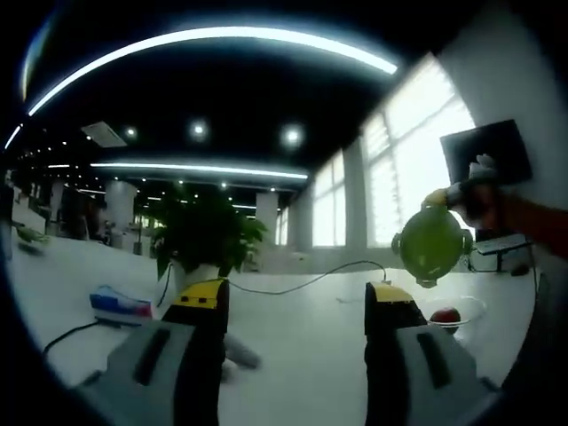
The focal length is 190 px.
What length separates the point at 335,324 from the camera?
36.2 centimetres

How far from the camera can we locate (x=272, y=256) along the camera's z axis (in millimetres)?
1692

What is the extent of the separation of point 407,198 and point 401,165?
1.264ft

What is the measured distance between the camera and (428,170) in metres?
1.420

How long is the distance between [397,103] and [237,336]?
8.378 feet

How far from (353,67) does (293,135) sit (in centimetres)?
169.2

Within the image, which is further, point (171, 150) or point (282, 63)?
point (171, 150)

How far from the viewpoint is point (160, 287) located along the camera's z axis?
1.568ft

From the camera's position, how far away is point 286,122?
2985 mm

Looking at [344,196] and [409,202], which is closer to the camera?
[409,202]

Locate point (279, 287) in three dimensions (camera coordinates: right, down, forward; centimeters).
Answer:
(-5.4, 36.5, 77.0)

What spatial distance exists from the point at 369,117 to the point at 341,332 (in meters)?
2.804

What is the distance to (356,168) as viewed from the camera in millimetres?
2752

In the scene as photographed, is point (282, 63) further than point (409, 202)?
Yes

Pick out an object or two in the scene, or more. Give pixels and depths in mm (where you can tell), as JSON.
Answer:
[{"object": "cable", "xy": [303, 286]}, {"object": "white tabletop", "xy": [302, 328], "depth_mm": 342}, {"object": "green lid", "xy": [431, 244]}, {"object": "potted plant", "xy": [206, 240], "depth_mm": 402}, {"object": "container", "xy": [457, 312]}]

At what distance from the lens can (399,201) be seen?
1.807 m

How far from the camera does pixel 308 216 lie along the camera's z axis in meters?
4.765

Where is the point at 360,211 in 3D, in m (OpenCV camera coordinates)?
(0.983, 0.105, 2.537)
